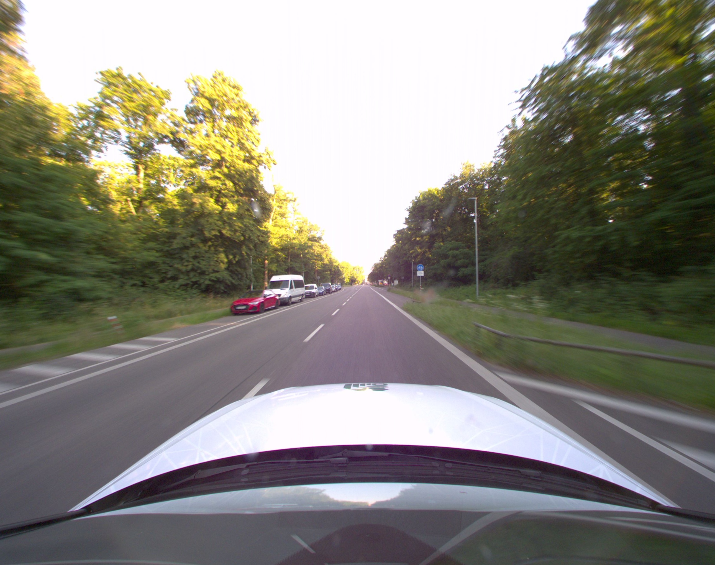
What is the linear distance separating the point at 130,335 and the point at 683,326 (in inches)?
671

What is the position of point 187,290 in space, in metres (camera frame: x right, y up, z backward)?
(-12.55, -0.60, -20.05)

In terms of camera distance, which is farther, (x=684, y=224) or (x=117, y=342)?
(x=684, y=224)

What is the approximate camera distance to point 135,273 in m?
20.8

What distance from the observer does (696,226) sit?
1053cm

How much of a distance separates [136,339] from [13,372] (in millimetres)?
3304

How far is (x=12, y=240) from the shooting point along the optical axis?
1085cm

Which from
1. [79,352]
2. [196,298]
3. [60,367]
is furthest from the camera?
[196,298]

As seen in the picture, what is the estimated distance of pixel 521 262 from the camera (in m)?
20.8

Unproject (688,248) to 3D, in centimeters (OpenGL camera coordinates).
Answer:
(1363, 139, -1078)

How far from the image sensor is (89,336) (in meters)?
8.96

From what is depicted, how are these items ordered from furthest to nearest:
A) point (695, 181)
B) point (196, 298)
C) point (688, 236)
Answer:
point (196, 298) > point (688, 236) > point (695, 181)

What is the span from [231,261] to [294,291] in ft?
21.7

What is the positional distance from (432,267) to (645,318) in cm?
2928

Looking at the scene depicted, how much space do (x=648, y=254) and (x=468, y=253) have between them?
1724 centimetres

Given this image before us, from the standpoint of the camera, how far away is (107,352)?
6.99 meters

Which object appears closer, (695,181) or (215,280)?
(695,181)

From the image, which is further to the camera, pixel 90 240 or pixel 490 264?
pixel 490 264

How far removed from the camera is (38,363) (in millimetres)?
6324

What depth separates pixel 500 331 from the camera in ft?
17.0

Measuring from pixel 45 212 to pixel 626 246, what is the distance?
89.3ft

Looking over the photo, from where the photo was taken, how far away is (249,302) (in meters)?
15.7

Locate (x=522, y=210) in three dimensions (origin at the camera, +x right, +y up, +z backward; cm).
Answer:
(992, 429, -1589)
